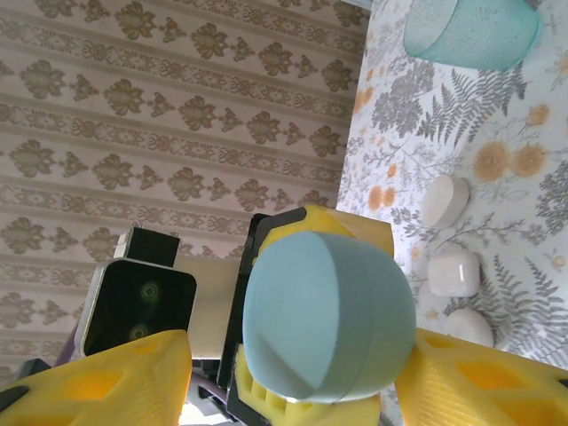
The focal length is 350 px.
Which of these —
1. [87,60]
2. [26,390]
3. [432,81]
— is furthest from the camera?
[87,60]

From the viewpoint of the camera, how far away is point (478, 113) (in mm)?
363

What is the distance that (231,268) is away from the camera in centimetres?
18.6

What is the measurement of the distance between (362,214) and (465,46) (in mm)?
318

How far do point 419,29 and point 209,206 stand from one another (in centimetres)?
50.0

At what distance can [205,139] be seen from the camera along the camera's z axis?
0.693 meters

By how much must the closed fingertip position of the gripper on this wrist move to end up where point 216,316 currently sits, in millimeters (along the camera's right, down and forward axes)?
(-36, 16, 79)

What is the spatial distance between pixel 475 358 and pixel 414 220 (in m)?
0.392

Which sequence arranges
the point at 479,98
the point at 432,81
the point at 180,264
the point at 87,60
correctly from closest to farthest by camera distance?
the point at 180,264
the point at 479,98
the point at 432,81
the point at 87,60

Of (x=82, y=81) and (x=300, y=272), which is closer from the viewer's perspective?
(x=300, y=272)

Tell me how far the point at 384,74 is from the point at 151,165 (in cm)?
45.9

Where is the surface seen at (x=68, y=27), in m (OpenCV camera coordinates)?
(-0.391, -0.333, 0.614)

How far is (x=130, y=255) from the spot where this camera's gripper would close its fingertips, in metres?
0.098

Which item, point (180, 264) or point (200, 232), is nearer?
point (180, 264)

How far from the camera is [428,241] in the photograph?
41.0cm

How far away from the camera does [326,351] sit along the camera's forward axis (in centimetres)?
6.9

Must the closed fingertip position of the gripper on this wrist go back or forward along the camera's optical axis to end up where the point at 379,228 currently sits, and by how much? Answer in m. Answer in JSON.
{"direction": "forward", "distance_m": 0.034}

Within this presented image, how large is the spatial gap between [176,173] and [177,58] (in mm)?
222

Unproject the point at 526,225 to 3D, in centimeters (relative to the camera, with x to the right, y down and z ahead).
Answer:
(20.5, 1.1, 29.2)

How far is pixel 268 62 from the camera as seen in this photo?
0.709 m

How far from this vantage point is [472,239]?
347 millimetres

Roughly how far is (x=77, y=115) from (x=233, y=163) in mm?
298

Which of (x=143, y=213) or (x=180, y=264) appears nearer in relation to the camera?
(x=180, y=264)

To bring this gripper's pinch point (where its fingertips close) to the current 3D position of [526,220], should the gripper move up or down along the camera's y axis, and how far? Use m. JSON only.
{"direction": "up", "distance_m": 0.029}

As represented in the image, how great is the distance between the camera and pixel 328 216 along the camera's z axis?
0.119 m

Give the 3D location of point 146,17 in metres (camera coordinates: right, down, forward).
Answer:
(-0.262, -0.367, 0.644)

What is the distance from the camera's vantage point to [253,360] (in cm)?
8.7
